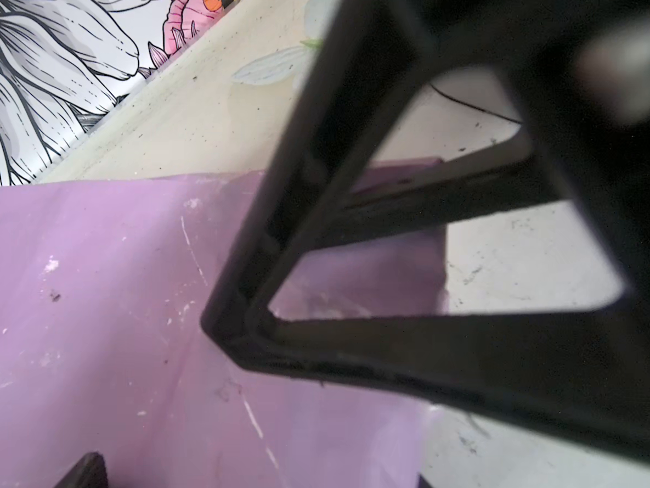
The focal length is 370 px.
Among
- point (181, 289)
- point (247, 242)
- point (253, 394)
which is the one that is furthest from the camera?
point (181, 289)

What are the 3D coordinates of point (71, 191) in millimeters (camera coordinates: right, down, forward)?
(-105, -21, 136)

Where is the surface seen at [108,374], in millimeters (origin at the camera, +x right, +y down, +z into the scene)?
(-64, 36, 97)

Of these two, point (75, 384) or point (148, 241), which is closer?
point (75, 384)

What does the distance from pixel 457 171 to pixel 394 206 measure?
0.015 meters

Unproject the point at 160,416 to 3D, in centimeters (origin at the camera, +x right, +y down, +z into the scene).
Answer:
(-4.2, 4.2, 8.7)

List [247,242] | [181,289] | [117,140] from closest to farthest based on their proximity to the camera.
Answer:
[247,242] < [181,289] < [117,140]

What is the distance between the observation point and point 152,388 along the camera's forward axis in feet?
0.304

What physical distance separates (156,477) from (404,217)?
84 mm

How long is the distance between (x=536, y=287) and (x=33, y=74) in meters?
0.370

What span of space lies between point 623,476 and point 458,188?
110 millimetres

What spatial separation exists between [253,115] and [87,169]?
0.462ft

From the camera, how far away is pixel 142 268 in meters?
0.112

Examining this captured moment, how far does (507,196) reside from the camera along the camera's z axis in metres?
0.094

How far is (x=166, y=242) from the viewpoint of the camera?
115 millimetres

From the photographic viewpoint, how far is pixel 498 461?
0.465ft

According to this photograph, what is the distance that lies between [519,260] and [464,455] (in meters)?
0.079

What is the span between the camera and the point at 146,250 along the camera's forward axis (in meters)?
0.115

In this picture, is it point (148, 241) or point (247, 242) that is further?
point (148, 241)

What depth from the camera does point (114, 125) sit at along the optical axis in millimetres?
288

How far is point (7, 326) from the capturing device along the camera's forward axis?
106 mm

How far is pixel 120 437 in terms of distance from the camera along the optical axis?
0.087 m
